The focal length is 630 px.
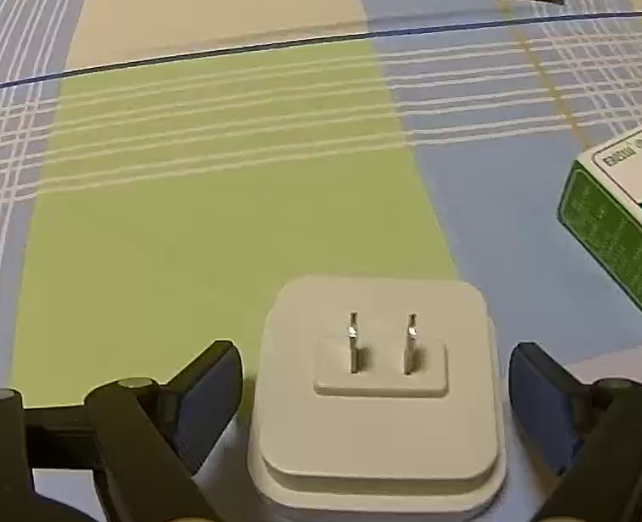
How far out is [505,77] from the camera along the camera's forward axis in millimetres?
252

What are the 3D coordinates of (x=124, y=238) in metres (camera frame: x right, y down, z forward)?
(-0.068, -0.007, 0.212)

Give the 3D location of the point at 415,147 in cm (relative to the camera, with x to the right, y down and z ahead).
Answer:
(3.5, -4.2, 23.1)

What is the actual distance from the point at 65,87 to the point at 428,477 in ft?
0.749

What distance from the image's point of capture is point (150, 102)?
9.95 inches

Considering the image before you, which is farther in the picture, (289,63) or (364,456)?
(289,63)

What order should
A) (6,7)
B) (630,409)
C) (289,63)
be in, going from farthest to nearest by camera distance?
1. (6,7)
2. (289,63)
3. (630,409)

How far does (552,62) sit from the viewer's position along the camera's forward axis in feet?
0.845

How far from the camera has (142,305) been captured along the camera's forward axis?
0.197 metres

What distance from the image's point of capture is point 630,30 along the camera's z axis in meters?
0.270

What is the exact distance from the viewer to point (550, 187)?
0.709 feet

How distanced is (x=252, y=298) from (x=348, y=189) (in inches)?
2.10

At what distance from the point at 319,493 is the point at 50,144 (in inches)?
7.19

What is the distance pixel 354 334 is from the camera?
136mm

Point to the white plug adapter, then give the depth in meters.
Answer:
(378, 396), 0.136 meters

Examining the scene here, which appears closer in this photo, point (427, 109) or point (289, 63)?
point (427, 109)

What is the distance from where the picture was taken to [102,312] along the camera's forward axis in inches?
7.69

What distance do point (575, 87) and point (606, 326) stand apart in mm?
117
